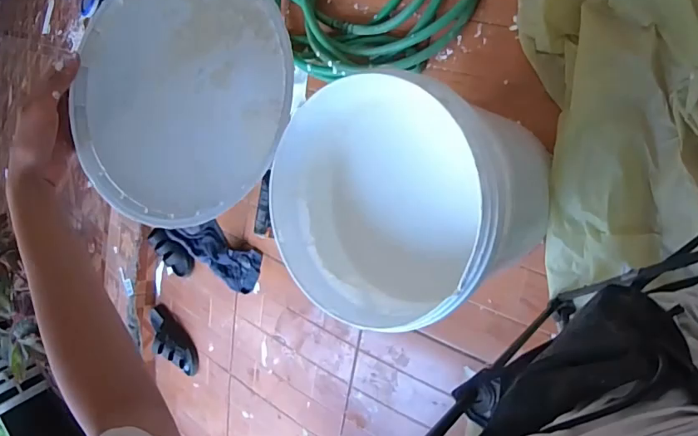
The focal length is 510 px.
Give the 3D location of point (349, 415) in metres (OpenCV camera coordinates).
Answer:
(-0.010, 0.447, 1.104)

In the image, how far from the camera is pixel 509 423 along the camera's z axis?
357 mm

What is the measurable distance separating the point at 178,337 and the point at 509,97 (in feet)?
3.800

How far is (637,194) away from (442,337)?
0.454 meters

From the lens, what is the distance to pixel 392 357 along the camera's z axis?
1.033 metres

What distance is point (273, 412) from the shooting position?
1258 mm

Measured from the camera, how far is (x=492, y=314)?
886 millimetres

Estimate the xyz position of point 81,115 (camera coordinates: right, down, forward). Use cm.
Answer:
(-26.6, -9.6, 44.3)

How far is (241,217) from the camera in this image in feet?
4.219

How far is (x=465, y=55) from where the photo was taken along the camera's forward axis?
2.935 ft

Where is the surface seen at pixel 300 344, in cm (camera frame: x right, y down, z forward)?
(-12.3, 30.0, 119.2)

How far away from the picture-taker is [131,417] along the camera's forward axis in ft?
1.067

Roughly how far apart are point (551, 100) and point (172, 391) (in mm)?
1471

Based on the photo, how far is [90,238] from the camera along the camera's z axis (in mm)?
1689

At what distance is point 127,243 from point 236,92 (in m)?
1.105

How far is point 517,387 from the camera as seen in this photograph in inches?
14.62
